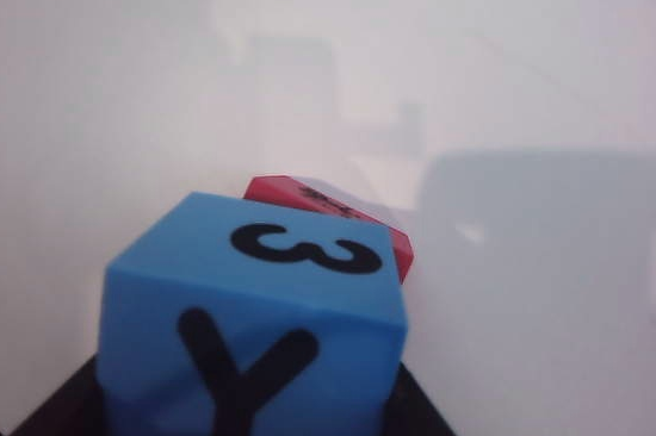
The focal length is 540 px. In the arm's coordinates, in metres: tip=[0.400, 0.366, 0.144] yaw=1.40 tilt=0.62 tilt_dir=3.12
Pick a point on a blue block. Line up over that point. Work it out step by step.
Blue block: at (254, 324)
Where the gripper would land: (249, 369)
Gap right in the picture ≈ 0.000 m
Gap up in the picture ≈ 0.009 m
Picture right, in the arm's axes = (cos(yaw), sin(yaw)) = (cos(1.40), sin(1.40)) = (0.170, 0.985)
Picture up, in the arm's axes = (-sin(yaw), cos(yaw)) = (-0.985, 0.170)
Move = gap right · picture right + gap up · picture up = 0.000 · (0.170, 0.985) + 0.009 · (-0.985, 0.170) = (-0.009, 0.002) m
New position = tip + move = (0.400, 0.366) + (-0.009, 0.002) = (0.391, 0.368) m
Distance to move = √((-0.009)² + 0.002²) = 0.009 m
Lined up before moving (within 0.02 m)? 0.009 < 0.02, so yes
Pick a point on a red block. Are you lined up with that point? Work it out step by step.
Red block: at (284, 191)
Where the gripper would land: (249, 369)
Gap right in the picture ≈ -0.006 m (measured in the arm's xy plane; from this camera angle, the point appears right of the landing spot)
Gap up in the picture ≈ 0.033 m
Picture right, in the arm's axes = (cos(yaw), sin(yaw)) = (cos(1.40), sin(1.40)) = (0.170, 0.985)
Picture up, in the arm's axes = (-sin(yaw), cos(yaw)) = (-0.985, 0.170)
Move = gap right · picture right + gap up · picture up = -0.006 · (0.170, 0.985) + 0.033 · (-0.985, 0.170) = (-0.034, 0.000) m
New position = tip + move = (0.400, 0.366) + (-0.034, 0.000) = (0.366, 0.366) m
Distance to move = √((-0.034)² + 0.000²) = 0.034 m
Lined up (within 0.02 m)? 0.034 ≥ 0.02, so no
